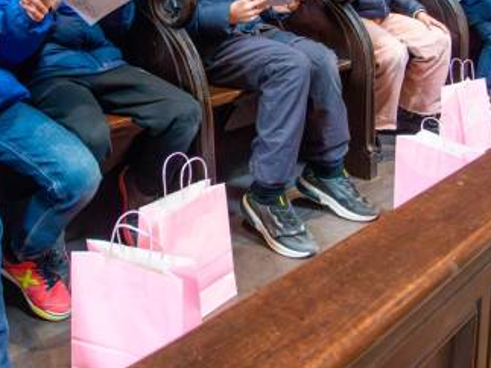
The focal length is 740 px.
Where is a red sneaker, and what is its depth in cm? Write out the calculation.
Location: (40, 288)
Opposite edges: (3, 259), (67, 315)
Size in pixels = sqrt((67 - 3)^2 + (315 - 259)^2) = 85 px
Actual size ≈ 17.6 cm
Depth = focal length * actual size / size in pixels = 740 * 17.6 / 85 = 153.2 cm
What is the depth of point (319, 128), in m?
1.919
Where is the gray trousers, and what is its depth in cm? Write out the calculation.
Location: (285, 99)
Opposite edges: (253, 34), (318, 163)
Size in pixels = sqrt((318 - 253)^2 + (163 - 34)^2) = 144 px
Actual size ≈ 36.0 cm
Depth = focal length * actual size / size in pixels = 740 * 36.0 / 144 = 185.0 cm
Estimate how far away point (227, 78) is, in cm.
189.0
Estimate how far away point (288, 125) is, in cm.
177.5
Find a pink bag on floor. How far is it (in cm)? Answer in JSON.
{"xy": [126, 307], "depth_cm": 119.7}
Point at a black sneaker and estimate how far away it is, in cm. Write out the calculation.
Location: (280, 227)
Opposite edges: (243, 196), (313, 254)
Size in pixels = sqrt((313 - 243)^2 + (254 - 196)^2) = 91 px
Actual size ≈ 21.5 cm
Depth = focal length * actual size / size in pixels = 740 * 21.5 / 91 = 174.8 cm
